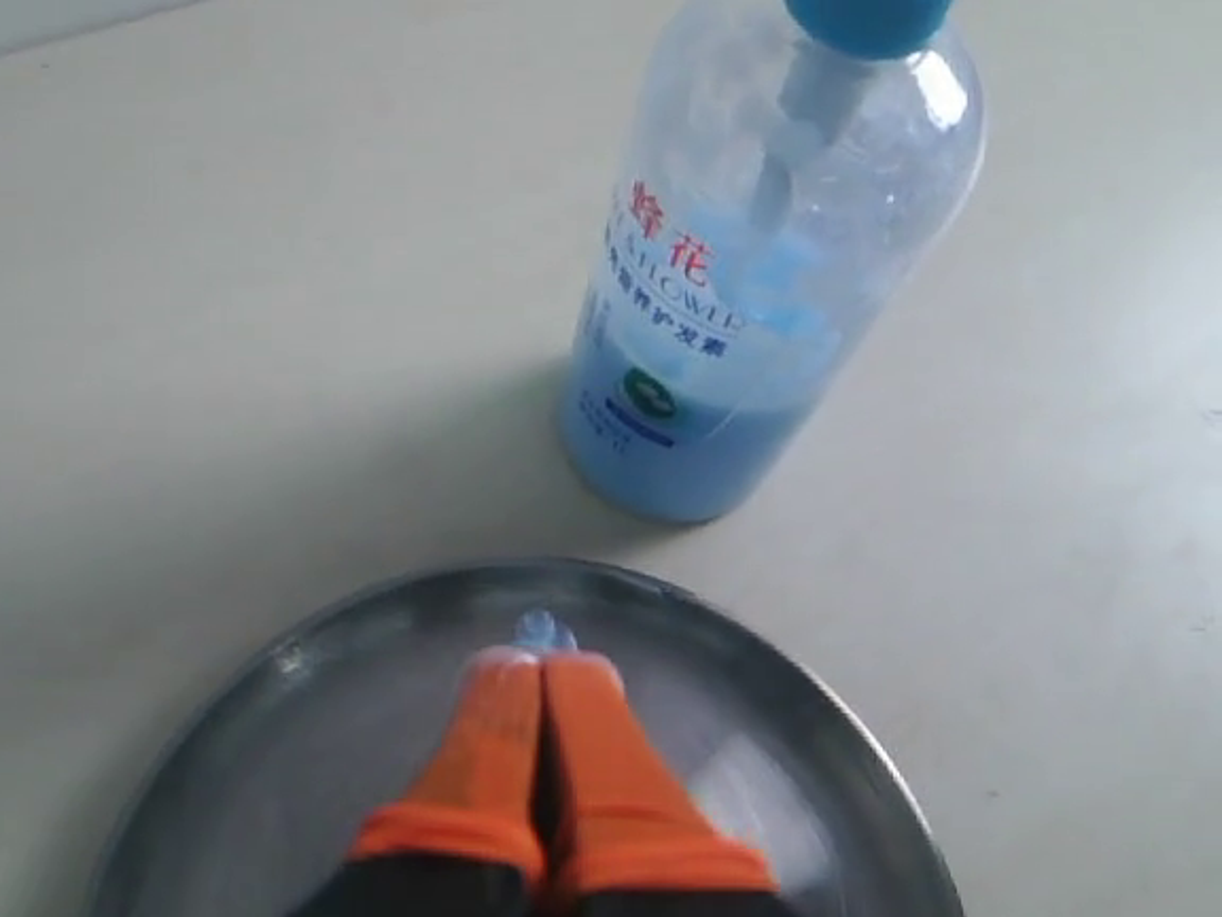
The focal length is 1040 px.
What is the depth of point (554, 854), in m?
0.097
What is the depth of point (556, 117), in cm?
47.6
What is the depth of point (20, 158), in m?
0.433
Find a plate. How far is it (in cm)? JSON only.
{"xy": [319, 733], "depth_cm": 33.5}
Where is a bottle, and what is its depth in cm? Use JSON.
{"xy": [809, 136], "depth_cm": 22.3}
